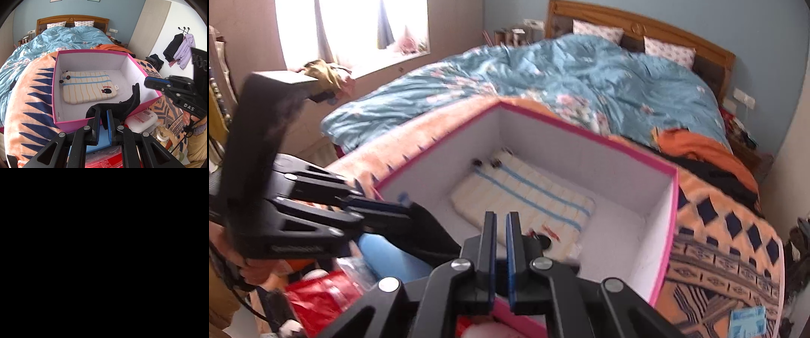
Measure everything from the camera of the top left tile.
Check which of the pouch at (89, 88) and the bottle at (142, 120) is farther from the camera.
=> The pouch
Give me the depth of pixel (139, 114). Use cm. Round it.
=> 23 cm
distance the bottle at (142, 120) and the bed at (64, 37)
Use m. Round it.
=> 1.28 m
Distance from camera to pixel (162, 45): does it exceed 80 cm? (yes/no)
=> Yes
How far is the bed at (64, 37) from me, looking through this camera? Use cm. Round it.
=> 93 cm
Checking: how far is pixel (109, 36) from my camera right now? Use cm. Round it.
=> 189 cm
